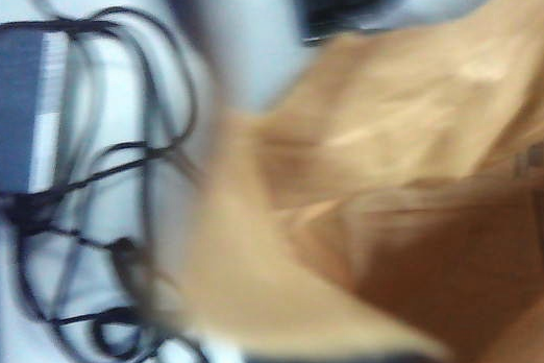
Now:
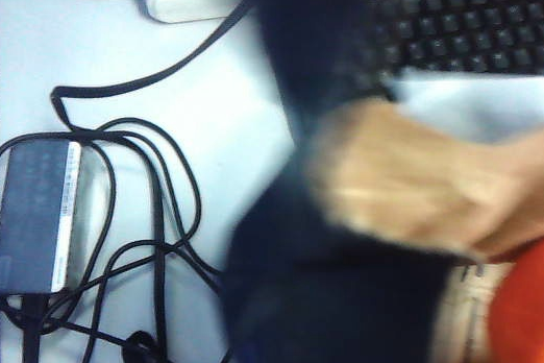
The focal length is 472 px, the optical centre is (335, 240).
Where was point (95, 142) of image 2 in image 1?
[77, 33]
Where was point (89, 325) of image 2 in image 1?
[72, 229]
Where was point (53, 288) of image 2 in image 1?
[31, 189]
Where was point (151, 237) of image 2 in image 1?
[140, 139]
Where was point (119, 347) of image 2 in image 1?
[105, 253]
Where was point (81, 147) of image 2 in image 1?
[62, 38]
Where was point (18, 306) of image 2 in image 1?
[5, 205]
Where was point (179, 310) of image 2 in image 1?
[166, 218]
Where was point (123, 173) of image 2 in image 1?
[109, 69]
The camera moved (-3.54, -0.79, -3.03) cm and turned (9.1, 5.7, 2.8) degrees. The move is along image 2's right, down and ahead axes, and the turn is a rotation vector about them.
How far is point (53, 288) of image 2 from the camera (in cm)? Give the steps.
Same point in image 1: (31, 189)
Lens distortion: small
Without the rotation = (31, 189) rotated by (-9.1, -5.7, -2.8) degrees = (-40, 280)
Shift in x = -40 - 53 = -93 px
Pixels from centre = -40 - 335 = -375 px
Depth = (focal length · move right - pixels from centre · move ahead) / shift = (472 · (-3.54) - (-375) · (-3.03)) / (-93) = (-1670.88 - 1136.25) / (-93) = -2807.13 / (-93) = 30.2 cm
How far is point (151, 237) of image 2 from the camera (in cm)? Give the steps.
Same point in image 1: (140, 139)
Lens distortion: small
Without the rotation = (140, 139) rotated by (-9.1, -5.7, -2.8) degrees = (84, 224)
Shift in x = 84 - 151 = -67 px
Pixels from centre = 84 - 335 = -251 px
Depth = (focal length · move right - pixels from centre · move ahead) / shift = (472 · (-3.54) - (-251) · (-3.03)) / (-67) = (-1670.88 - 760.53) / (-67) = -2431.41 / (-67) = 36.3 cm
